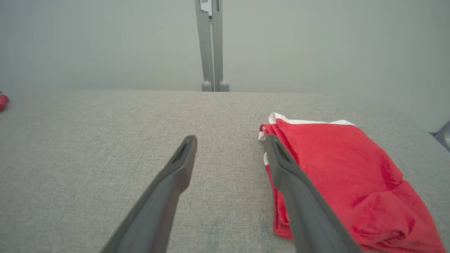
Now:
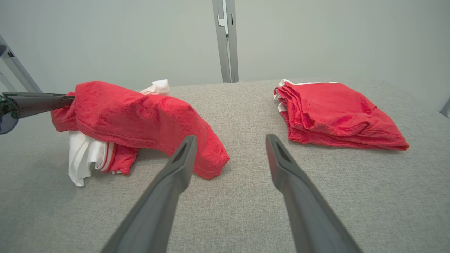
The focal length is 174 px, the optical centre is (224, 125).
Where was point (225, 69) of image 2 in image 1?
[207, 65]
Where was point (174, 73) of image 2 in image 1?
[144, 66]
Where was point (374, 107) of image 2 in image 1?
[401, 178]
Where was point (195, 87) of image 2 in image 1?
[158, 99]
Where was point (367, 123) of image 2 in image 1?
[399, 233]
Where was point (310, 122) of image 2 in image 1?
hidden
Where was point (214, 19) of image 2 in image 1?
[195, 2]
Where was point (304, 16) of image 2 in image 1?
[308, 10]
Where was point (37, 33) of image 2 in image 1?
out of view
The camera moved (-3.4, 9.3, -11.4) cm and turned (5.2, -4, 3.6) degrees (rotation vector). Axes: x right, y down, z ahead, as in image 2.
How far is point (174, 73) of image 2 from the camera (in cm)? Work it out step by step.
Match in image 1: (144, 66)
Lens distortion: small
Corrected for the turn = (144, 66) rotated by (-5.2, 4, -3.6) degrees = (157, 89)
Parallax in x = 157 - 174 = -17 px
Pixels from centre = 157 - 224 = -67 px
Depth = (focal length × move right - pixels from centre × move ahead) / parallax = (174 × (-3.4) - (-67) × (-11.4)) / (-17) = (-591.6 - 763.8) / (-17) = -1355.4 / (-17) = 79.7 cm
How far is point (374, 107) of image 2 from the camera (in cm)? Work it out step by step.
Match in image 1: (401, 178)
Lens distortion: too large to triangulate
Estimated depth ≈ 28.2 cm
